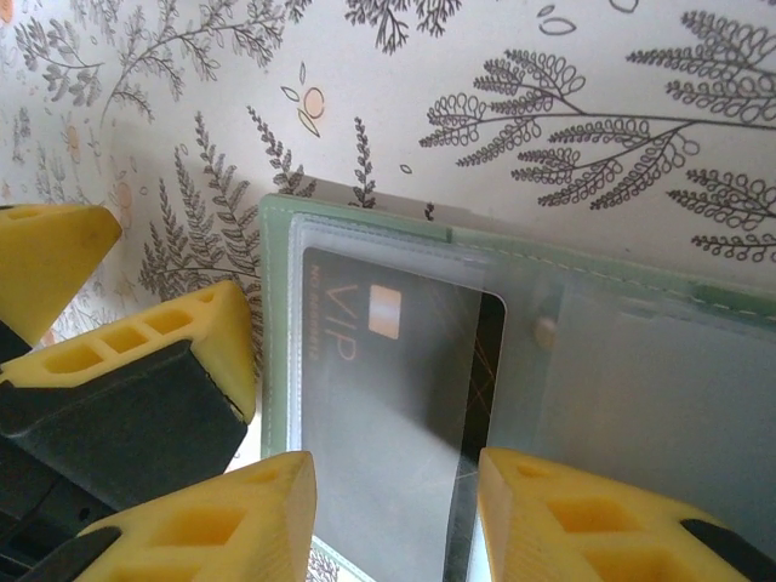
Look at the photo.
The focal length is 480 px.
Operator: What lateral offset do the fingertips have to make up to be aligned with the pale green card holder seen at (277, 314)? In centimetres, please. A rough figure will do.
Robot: left: 3
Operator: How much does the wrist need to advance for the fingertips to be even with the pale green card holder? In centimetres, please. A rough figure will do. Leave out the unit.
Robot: 5
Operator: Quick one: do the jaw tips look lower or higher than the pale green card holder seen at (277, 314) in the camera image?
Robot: lower
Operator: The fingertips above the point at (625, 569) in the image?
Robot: yes
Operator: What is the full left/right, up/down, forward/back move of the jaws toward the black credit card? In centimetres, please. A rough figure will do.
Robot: left: 0, up: 0, forward: 3
